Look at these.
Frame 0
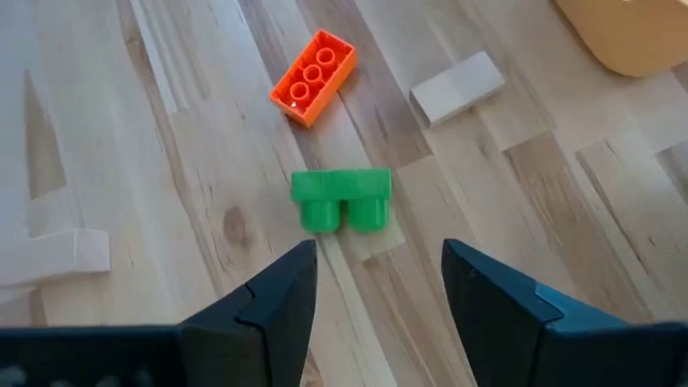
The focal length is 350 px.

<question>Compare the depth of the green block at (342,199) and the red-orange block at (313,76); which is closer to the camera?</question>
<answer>the green block</answer>
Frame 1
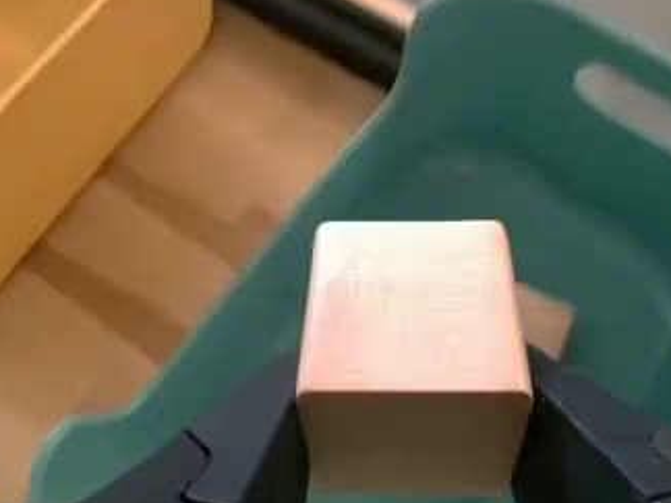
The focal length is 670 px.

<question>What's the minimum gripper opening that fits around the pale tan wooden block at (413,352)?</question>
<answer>3.0 centimeters</answer>
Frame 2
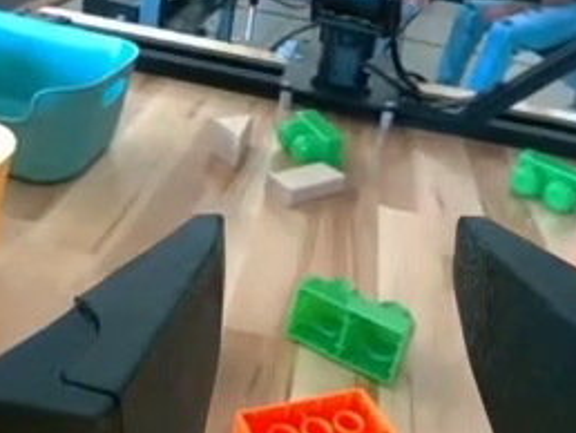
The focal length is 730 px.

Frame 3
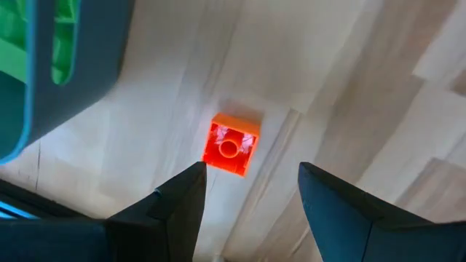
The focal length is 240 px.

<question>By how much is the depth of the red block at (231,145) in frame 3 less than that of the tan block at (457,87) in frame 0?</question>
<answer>8.8 centimeters</answer>
